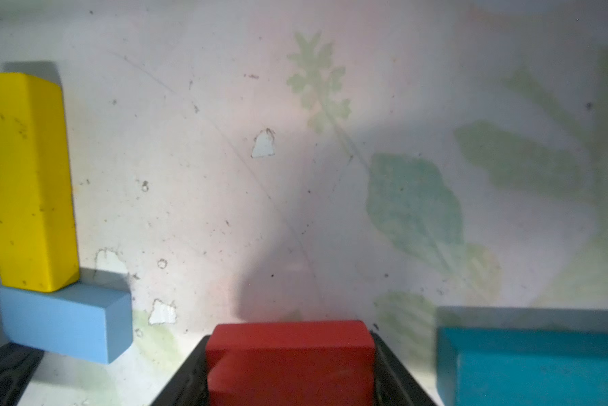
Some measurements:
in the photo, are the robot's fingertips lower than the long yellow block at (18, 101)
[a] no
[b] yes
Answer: b
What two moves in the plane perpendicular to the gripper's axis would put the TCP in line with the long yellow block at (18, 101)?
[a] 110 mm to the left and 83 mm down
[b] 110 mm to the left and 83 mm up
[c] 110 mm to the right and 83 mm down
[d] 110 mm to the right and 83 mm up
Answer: b
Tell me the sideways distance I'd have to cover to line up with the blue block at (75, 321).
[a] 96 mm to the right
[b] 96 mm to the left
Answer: b
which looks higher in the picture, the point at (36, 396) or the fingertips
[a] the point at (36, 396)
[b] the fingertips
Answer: b
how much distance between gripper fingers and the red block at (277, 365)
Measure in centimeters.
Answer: 1.6 cm
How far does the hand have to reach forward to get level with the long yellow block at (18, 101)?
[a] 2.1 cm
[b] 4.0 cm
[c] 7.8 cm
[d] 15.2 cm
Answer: b
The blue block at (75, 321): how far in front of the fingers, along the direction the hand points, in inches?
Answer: 0.4 in
